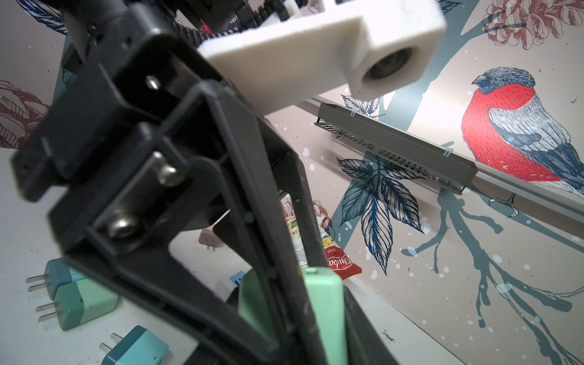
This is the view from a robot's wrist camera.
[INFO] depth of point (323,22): 0.07 m
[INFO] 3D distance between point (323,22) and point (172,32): 0.05 m
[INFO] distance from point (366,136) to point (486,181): 0.34 m
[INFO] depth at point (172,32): 0.05 m
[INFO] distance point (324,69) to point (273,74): 0.02 m
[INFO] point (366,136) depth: 0.53 m
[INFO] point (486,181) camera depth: 0.54 m
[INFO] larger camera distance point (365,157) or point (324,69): Point (365,157)
